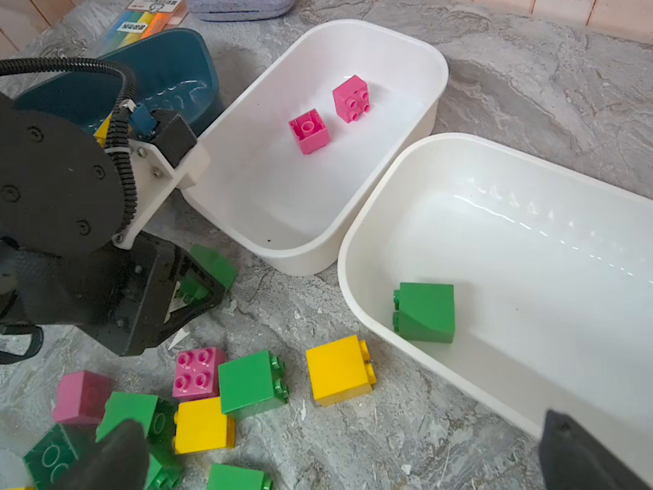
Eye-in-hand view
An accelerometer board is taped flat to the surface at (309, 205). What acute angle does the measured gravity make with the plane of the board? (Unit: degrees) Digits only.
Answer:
88
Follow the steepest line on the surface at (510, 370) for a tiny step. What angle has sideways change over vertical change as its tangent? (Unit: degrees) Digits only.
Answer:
89
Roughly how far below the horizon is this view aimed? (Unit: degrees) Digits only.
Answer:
60
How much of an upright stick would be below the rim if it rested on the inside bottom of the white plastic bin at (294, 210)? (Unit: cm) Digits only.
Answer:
6.2
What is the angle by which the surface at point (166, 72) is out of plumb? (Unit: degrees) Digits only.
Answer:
12
